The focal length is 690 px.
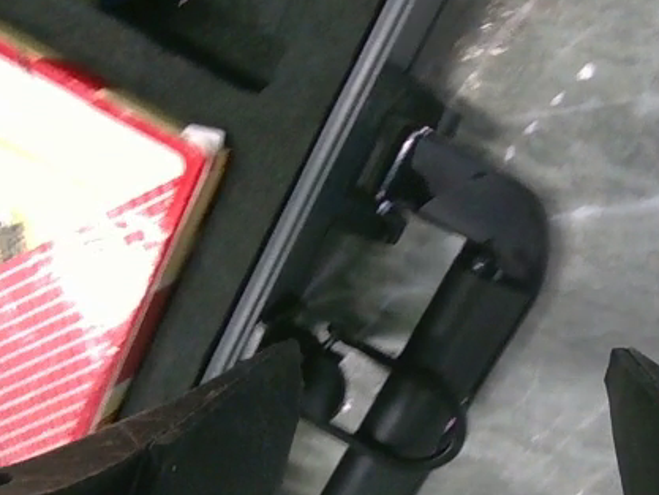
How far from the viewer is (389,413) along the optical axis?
0.18m

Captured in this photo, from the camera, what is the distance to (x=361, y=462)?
0.19 meters

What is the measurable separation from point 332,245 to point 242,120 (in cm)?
6.1

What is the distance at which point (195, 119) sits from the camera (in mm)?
153

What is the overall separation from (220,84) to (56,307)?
0.06 meters

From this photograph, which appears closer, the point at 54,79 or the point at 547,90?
the point at 54,79

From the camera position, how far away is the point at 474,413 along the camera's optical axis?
20.1 centimetres

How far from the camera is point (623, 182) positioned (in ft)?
0.58

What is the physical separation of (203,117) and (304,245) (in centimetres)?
3.4

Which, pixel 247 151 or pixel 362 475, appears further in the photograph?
pixel 362 475

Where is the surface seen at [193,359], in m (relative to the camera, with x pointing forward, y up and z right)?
(0.163, -0.025, -0.030)

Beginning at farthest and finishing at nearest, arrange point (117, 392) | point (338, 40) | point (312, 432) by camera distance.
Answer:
1. point (312, 432)
2. point (117, 392)
3. point (338, 40)

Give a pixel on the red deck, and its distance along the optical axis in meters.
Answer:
[0, 279], 0.162 meters

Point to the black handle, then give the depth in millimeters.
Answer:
(459, 294), 174 millimeters

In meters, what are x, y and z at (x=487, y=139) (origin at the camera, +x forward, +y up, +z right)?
(0.187, 0.030, 0.044)

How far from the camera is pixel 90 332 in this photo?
159 millimetres

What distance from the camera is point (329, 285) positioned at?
0.676 ft

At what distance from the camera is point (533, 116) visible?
0.18 metres

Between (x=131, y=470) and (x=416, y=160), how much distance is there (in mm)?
88
